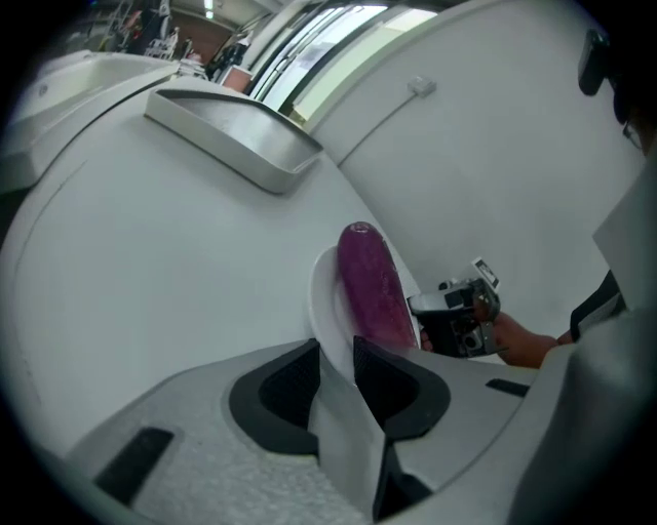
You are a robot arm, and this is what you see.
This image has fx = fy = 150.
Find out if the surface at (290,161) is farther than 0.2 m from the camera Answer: yes
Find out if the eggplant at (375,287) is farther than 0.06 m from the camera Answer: yes
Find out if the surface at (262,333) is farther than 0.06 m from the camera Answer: yes
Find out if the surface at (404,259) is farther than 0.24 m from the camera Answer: yes
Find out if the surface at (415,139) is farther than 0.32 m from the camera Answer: yes
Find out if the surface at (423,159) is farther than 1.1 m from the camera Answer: no
